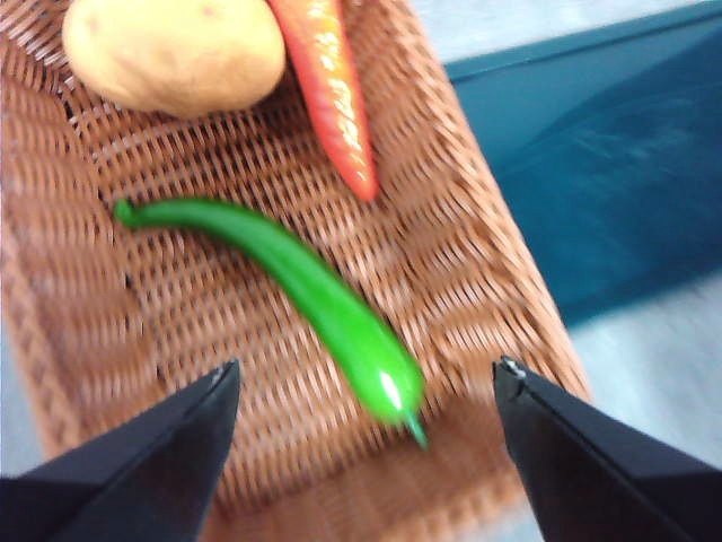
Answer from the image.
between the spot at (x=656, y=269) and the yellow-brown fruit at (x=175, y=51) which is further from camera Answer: spot at (x=656, y=269)
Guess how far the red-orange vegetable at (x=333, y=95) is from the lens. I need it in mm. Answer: 244
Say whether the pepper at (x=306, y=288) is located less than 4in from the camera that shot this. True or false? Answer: false
